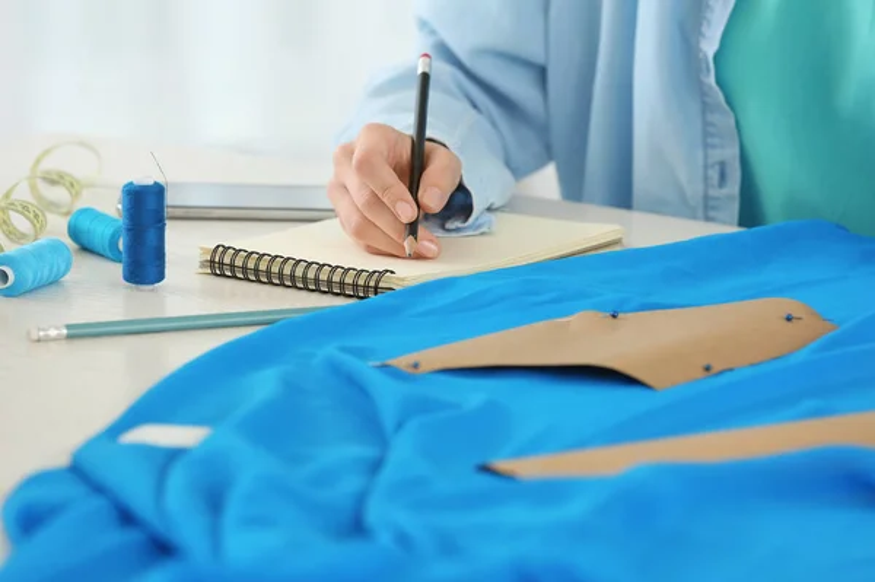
A gripper closing on the blue thread spool at [143, 232] needs an opening of about 0.03 m.
Between the silver laptop and the spiral notebook, the object deeper in the scene is the silver laptop.
Judging by eye, the pencil held in hand is 1.42 m from the camera.
The maximum extent of the brown paper pattern piece at [640, 342] is roughly 0.26 m.
In the real world, the longest dimension of the blue thread spool at [143, 232] is about 0.07 m.
